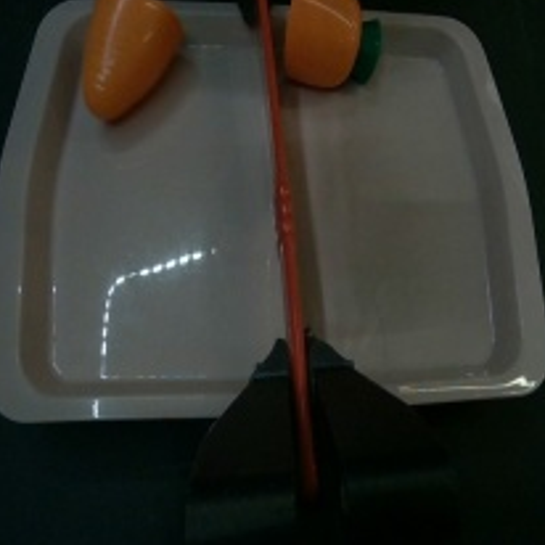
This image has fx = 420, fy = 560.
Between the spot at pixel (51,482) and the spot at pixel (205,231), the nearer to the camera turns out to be the spot at pixel (51,482).
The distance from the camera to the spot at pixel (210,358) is 7.1 inches.
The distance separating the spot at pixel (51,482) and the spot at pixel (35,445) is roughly 0.5 inches.
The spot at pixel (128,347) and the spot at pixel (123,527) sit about 2.1 inches from each other.
